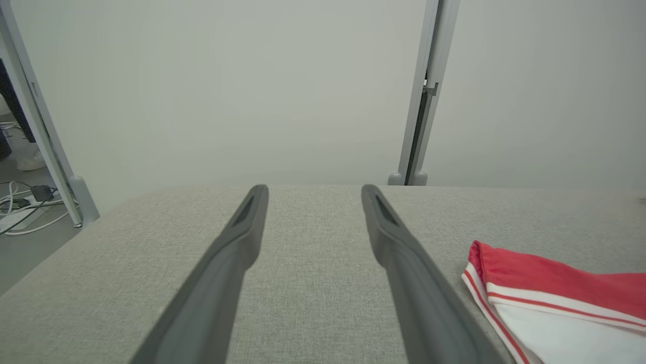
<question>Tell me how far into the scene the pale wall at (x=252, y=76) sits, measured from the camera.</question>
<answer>64.9 cm</answer>
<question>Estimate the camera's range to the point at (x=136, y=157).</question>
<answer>76.6 cm</answer>
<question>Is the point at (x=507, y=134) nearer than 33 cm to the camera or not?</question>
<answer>no</answer>
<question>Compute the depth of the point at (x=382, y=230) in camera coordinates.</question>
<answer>8.2 cm</answer>
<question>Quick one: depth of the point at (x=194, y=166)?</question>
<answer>77.8 cm</answer>
